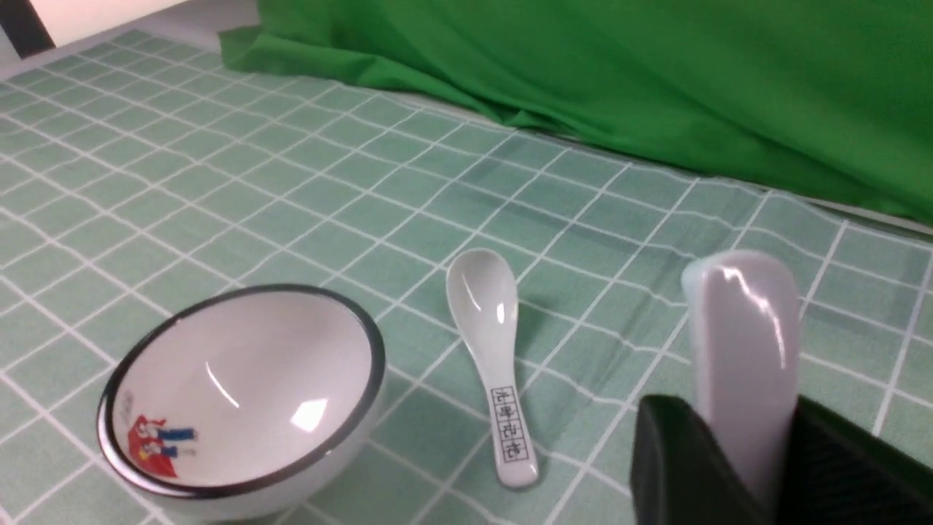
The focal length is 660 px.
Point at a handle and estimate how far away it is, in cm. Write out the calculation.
Pixel: (516, 460)
Edges: (493, 439), (528, 433)
Apparent size = sqrt((528 - 493)^2 + (439 - 433)^2) = 36 px
Physical size: about 1.6 cm
Distance = focal length * physical size / apparent size = 660 * 1.6 / 36 = 29.3 cm
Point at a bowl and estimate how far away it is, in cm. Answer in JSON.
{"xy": [237, 410], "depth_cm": 28.9}
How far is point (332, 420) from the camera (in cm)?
26.0
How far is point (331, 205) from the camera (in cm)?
45.2
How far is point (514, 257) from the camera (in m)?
0.39
